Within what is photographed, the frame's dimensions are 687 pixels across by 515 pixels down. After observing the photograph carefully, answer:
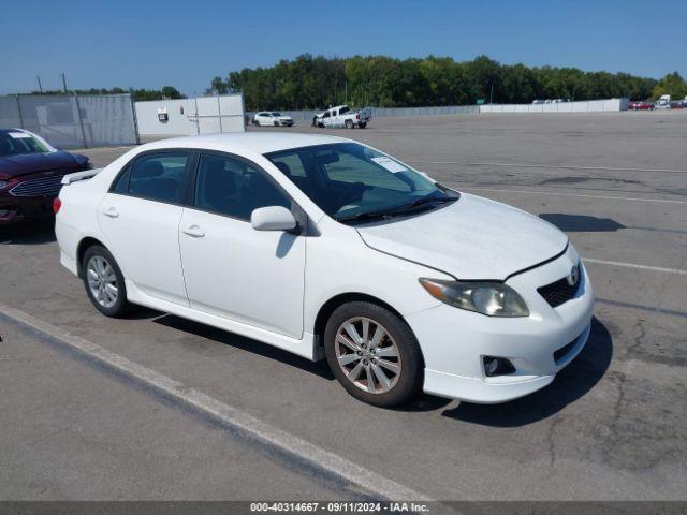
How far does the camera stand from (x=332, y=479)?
305 cm

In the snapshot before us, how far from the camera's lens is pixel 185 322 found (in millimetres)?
5324

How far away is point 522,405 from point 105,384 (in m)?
2.82

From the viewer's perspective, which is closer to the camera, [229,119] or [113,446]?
[113,446]

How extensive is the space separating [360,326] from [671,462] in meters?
1.82

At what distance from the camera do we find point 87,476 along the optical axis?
3.13 m

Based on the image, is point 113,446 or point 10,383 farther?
point 10,383

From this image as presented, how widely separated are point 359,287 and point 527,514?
149 cm

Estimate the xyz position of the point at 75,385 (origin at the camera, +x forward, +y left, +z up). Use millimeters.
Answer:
(4152, 1875, -898)

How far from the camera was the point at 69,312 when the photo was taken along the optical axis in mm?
5633

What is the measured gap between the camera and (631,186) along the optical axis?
11.8 meters

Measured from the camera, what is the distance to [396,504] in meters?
2.85

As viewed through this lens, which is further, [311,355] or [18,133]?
[18,133]

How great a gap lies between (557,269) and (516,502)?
146 cm

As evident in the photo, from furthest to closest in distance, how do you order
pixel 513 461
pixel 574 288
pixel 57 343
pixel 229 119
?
pixel 229 119
pixel 57 343
pixel 574 288
pixel 513 461

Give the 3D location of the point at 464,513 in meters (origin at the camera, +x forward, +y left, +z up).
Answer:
(2.78, -0.57, -1.20)

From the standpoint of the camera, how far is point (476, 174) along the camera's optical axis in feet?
47.5

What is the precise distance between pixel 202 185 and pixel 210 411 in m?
1.73

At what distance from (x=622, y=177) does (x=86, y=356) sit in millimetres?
12030

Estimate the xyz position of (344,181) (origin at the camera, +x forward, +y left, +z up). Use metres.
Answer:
(4.37, 0.00, 0.56)

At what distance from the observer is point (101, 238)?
5191mm

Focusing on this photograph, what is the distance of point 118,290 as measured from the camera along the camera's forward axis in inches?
205

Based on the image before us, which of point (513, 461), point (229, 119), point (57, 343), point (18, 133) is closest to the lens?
point (513, 461)
